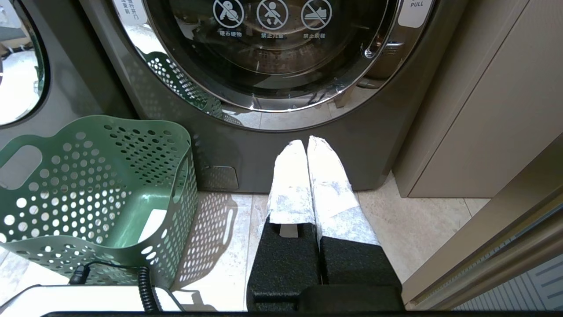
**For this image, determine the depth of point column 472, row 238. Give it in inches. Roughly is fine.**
Approximately 15 in.

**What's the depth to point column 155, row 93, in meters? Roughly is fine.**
I'd estimate 0.61 m.

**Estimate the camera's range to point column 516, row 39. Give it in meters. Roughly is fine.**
Estimated at 0.48 m.

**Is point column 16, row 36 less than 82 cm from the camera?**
yes

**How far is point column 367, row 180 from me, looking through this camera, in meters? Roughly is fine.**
Its depth is about 0.85 m.

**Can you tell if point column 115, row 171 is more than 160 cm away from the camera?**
no

